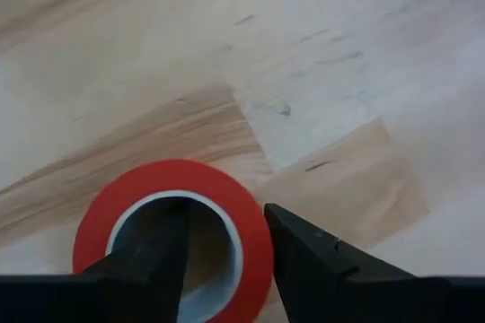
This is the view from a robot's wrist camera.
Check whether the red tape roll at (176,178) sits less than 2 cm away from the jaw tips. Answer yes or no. No.
